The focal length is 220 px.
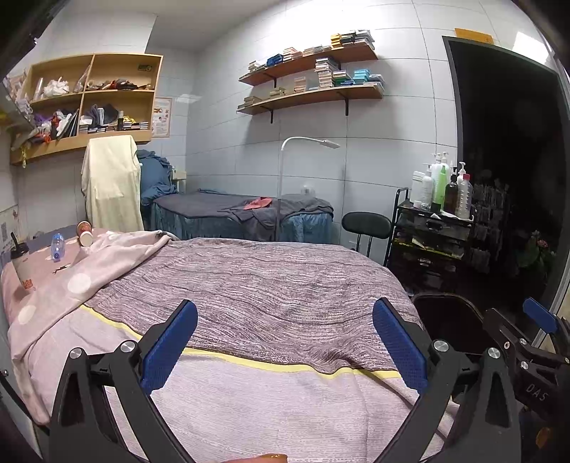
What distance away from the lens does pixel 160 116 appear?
7.411 ft

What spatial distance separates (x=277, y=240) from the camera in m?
1.030

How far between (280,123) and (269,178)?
19.50 inches

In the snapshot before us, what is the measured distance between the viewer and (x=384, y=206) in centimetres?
127.2

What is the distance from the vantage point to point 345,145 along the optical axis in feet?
4.412

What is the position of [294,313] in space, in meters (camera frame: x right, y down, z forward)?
(0.016, 0.139, 0.391)

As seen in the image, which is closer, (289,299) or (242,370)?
(242,370)

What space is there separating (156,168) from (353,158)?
2156mm

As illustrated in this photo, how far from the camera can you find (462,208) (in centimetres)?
64.8

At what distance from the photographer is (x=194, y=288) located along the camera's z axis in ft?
1.370

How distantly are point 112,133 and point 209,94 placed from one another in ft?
4.646

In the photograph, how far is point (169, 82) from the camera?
215.9 cm

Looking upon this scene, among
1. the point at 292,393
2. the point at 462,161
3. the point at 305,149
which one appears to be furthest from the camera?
the point at 305,149

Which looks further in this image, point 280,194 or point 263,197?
point 280,194

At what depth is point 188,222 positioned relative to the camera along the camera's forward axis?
1.359 m

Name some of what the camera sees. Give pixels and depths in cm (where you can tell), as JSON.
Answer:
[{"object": "clear plastic bottle", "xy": [57, 246]}, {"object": "lidded drink cup", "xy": [21, 263]}, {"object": "purple woven bedspread", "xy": [270, 285], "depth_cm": 43.5}]

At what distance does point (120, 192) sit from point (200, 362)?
1510 millimetres

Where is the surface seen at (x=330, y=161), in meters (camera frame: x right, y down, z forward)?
(0.308, -0.543, 1.447)
